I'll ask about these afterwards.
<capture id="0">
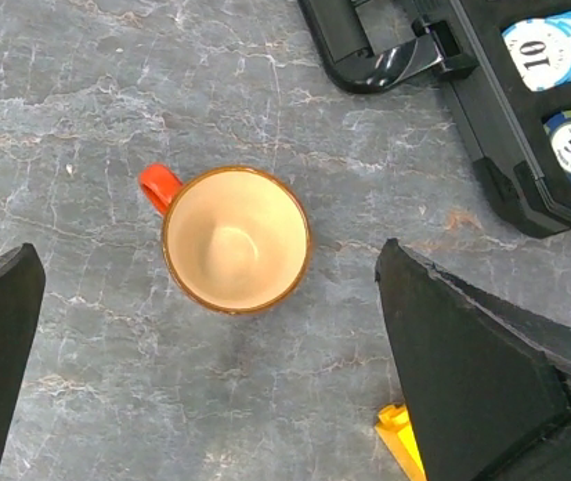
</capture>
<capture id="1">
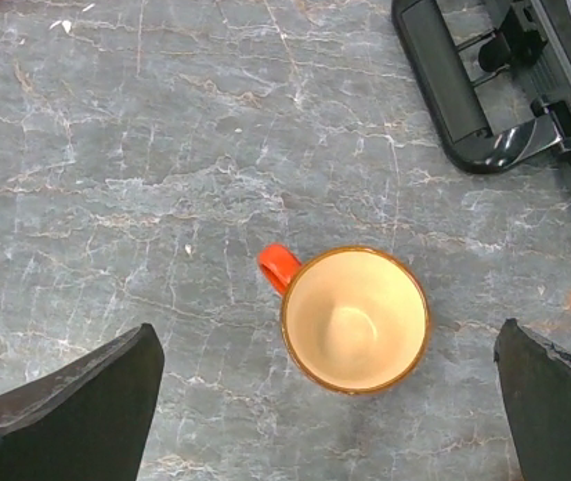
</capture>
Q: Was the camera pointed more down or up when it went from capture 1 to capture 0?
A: down
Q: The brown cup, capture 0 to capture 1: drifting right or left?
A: right
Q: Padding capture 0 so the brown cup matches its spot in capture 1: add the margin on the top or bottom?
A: top
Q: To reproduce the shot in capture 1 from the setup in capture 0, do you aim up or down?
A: up
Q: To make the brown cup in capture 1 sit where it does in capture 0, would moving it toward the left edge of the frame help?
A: yes
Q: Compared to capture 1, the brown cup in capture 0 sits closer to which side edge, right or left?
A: left
